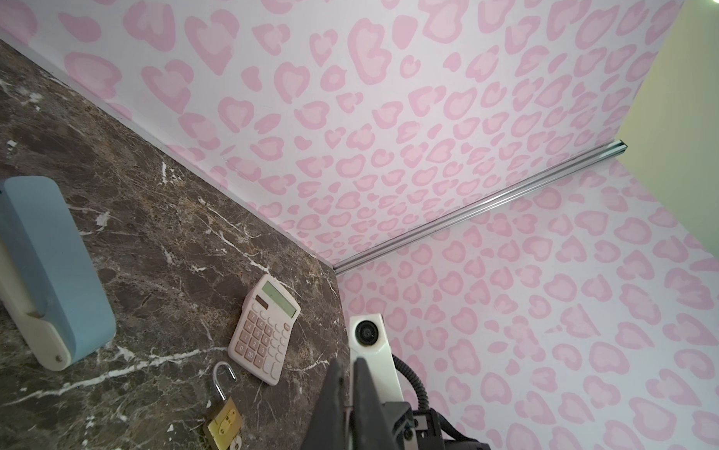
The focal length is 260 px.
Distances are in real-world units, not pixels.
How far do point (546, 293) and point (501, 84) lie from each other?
53.5cm

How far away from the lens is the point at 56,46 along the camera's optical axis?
30.6 centimetres

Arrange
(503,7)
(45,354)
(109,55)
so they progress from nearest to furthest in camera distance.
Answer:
(45,354), (109,55), (503,7)

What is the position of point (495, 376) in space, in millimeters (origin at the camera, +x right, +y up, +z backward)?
(360, -379, -719)

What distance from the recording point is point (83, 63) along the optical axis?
0.327 metres

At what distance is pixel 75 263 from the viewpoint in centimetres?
21.1

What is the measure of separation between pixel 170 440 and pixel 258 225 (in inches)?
15.15

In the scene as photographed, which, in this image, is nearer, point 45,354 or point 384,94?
point 45,354

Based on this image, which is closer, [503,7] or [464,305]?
[503,7]

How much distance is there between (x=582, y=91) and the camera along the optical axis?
2.055 ft

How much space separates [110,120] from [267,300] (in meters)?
0.349

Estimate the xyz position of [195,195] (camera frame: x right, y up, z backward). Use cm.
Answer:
(-29.3, 5.0, -44.8)

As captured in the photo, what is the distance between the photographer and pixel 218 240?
46.0 cm

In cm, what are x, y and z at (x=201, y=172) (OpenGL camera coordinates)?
(-30.9, 9.6, -48.9)

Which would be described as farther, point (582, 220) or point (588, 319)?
point (582, 220)

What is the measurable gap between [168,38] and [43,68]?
0.474ft

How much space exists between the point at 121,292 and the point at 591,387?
944 millimetres

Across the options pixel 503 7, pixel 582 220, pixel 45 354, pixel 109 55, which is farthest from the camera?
pixel 582 220

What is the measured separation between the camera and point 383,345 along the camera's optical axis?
243 millimetres

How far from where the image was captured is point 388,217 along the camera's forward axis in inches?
32.61

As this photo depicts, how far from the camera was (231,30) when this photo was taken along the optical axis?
35.3 cm

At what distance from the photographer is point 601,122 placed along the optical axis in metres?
0.728

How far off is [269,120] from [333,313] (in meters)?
0.546
